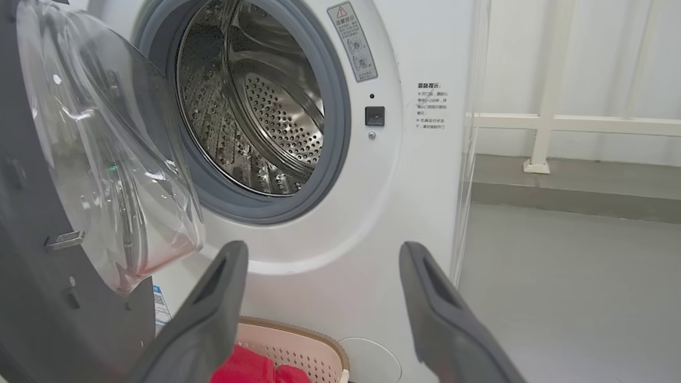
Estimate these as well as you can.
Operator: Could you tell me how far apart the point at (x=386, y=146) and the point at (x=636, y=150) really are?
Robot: Close to 47.6 inches.
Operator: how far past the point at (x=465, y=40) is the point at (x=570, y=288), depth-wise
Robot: Close to 19.9 inches.
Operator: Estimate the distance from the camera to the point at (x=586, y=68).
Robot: It's about 47.5 inches away.
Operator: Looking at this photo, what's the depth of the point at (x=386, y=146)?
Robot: I'd say 18.0 inches.
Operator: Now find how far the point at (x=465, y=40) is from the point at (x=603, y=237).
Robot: roughly 37.0 inches
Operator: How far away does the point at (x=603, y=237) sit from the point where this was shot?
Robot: Roughly 41.7 inches.
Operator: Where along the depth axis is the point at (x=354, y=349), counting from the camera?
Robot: That's 23.1 inches.
